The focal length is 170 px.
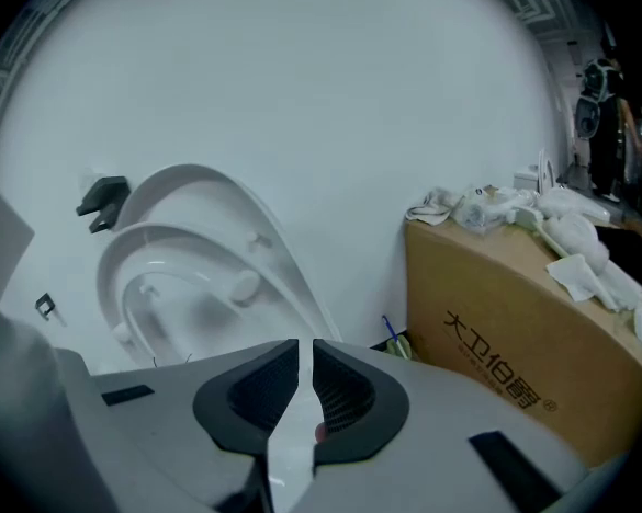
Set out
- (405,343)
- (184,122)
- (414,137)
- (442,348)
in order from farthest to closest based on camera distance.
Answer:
(405,343)
(442,348)
(414,137)
(184,122)

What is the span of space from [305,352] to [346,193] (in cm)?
39.5

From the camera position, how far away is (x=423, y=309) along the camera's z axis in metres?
0.537

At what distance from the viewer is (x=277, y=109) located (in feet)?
1.002

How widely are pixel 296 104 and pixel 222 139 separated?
194 millimetres

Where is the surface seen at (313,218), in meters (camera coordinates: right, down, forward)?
(-0.020, -0.100, 0.434)

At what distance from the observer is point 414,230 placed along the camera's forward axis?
0.462 meters

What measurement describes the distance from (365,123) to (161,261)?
1.835ft

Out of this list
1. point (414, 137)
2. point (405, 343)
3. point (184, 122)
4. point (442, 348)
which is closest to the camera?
point (184, 122)

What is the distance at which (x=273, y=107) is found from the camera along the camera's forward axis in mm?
303

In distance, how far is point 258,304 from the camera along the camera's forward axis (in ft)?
0.909

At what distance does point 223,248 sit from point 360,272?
41.5cm

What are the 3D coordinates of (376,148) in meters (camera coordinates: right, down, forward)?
(0.154, -0.291, 0.396)

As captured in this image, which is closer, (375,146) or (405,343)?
(375,146)

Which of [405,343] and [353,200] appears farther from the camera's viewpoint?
[405,343]

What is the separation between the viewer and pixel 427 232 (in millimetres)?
412

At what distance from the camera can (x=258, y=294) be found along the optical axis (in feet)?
0.895

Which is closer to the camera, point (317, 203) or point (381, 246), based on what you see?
point (317, 203)

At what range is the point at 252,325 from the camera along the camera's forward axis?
0.936 ft

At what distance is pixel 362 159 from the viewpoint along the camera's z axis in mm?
400

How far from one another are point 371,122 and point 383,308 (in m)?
0.632

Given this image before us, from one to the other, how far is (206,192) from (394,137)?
0.483m

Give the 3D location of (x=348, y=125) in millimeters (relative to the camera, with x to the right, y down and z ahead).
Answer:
(73, -330, 357)
